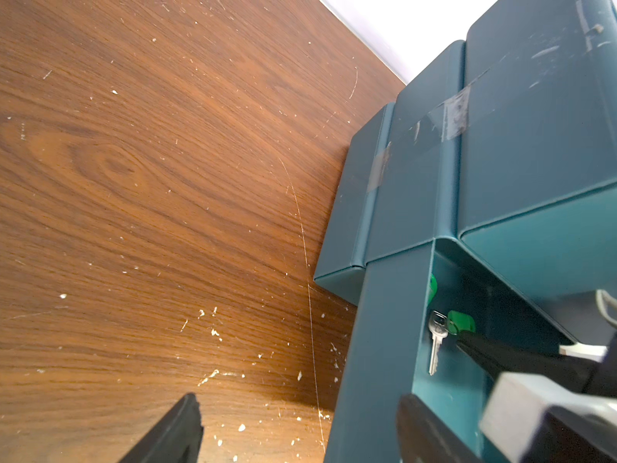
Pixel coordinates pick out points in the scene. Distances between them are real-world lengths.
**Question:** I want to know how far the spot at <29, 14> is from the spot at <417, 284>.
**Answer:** Straight line: 33.8 centimeters.

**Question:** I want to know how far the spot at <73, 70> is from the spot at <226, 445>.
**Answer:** Straight line: 30.1 centimeters.

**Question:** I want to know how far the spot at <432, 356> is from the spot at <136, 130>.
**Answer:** Straight line: 31.6 centimeters.

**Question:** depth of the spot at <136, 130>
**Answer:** The depth is 22.0 centimeters.

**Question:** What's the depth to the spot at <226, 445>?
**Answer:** I'd estimate 18.8 centimeters.

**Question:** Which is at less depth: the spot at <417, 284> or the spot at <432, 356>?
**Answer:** The spot at <417, 284> is nearer the lens.

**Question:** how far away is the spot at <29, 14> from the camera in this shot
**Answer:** About 20.1 centimeters.

